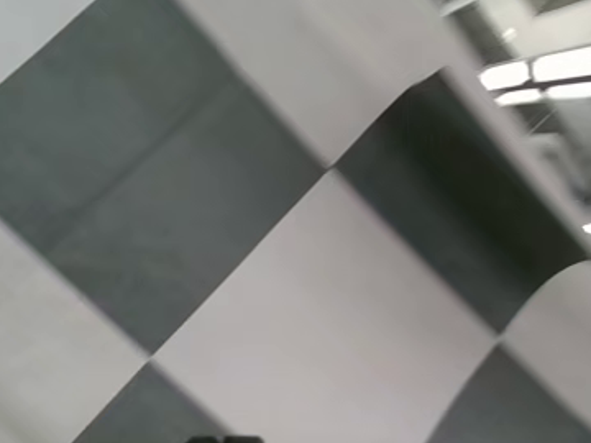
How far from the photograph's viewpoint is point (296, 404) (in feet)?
1.223

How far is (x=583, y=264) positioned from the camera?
0.427m

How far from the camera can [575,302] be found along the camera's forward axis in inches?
16.77

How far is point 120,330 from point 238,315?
0.221 feet

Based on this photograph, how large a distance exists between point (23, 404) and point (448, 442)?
0.842 ft

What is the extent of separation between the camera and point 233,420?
0.360 m

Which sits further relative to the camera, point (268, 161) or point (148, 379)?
point (268, 161)

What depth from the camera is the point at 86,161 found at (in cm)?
34.8

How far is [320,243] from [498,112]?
5.57 inches

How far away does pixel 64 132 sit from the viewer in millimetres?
346

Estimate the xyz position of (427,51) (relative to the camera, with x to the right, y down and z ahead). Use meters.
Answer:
(0.083, -0.105, 0.408)

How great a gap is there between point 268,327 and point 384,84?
0.166 m

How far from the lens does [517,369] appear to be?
16.31 inches

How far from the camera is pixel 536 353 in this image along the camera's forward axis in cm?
41.8

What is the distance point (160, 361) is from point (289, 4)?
222 millimetres

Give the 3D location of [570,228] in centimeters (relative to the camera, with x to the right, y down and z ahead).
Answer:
(18.1, 0.5, 41.8)

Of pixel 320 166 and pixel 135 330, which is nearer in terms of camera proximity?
pixel 135 330

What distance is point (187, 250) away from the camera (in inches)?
14.33

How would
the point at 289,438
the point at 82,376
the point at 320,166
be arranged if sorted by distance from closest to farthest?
the point at 82,376 → the point at 289,438 → the point at 320,166

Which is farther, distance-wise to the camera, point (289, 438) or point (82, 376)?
point (289, 438)

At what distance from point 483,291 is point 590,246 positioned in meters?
0.079

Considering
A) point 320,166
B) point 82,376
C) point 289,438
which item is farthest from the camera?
point 320,166

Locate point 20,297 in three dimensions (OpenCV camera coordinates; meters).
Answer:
(-0.145, 0.040, 0.332)
